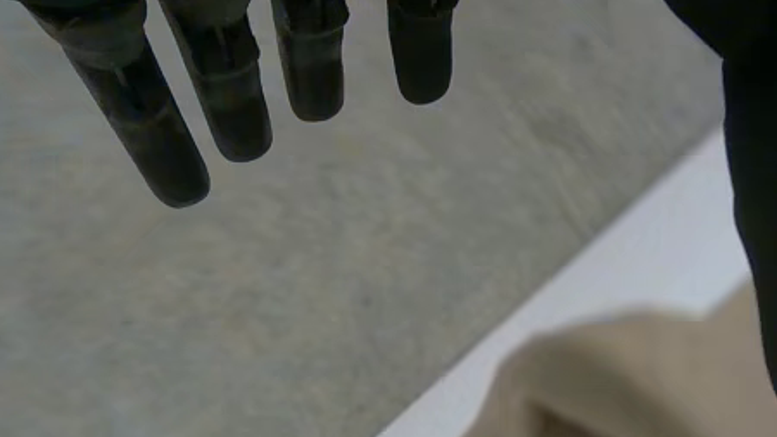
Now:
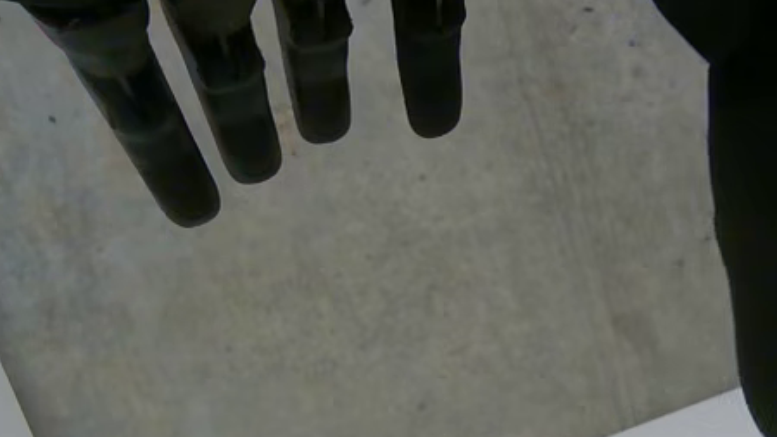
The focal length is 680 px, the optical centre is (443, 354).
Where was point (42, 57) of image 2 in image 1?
out of view
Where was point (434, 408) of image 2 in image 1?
[380, 299]
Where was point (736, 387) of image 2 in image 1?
[685, 155]
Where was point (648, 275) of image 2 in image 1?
[554, 64]
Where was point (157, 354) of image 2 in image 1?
[48, 361]
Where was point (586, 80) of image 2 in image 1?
out of view
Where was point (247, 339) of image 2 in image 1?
[143, 303]
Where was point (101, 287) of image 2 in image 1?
out of view
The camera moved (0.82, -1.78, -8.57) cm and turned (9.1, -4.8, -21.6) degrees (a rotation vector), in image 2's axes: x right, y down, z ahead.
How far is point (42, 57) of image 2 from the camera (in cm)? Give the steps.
In image 1: out of view, so can't triangulate
Depth by eye ≈ 60.8 cm
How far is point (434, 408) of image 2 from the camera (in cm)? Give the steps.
In image 1: (380, 299)
Lens distortion: small
Without the rotation = (380, 299) rotated by (-9.1, 4.8, 21.6) degrees = (440, 396)
Parallax in y = 396 − 408 = -12 px
Pixels from centre = 396 − 354 = 42 px
Depth = (focal length × move down − pixels from centre × move ahead) / parallax = (680 × (-1.78) − 42 × (-8.57)) / (-12) = (-1210.4 − (-359.94)) / (-12) = -850.46 / (-12) = 70.9 cm
